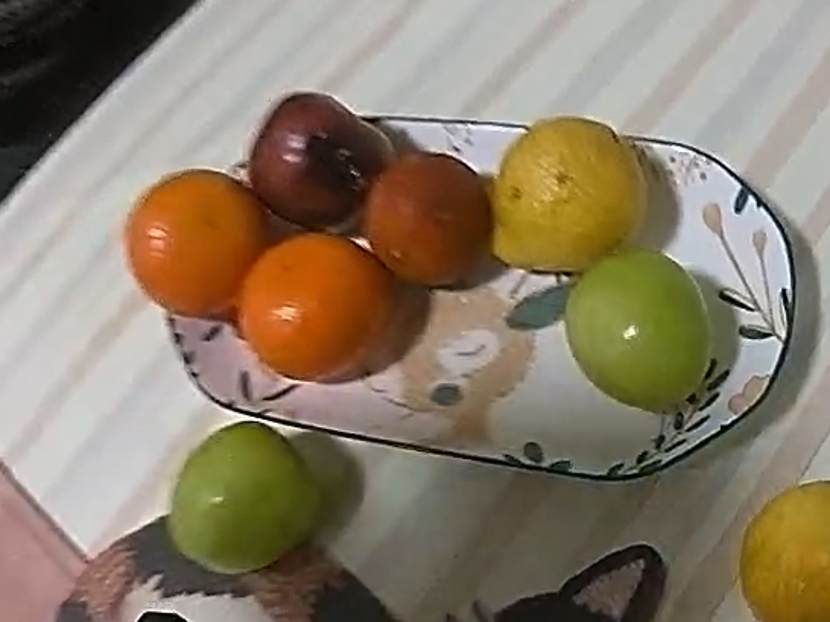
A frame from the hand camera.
[request] Determine whether the lemon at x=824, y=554 is down or up from the darker orange fruit at x=199, y=231 in the image.
[reply] down
[request] The lemon: which way does the plate at x=487, y=382 have to move to get there, right or left?
[reply] right
[request] Keeping the camera still, which direction would the darker orange fruit at x=199, y=231 have to move to be centred left-to-right in the image? Answer left or right.
[reply] right
[request] In the robot's view, is the green fruit at x=639, y=320 narrower than 10 cm?
[reply] yes
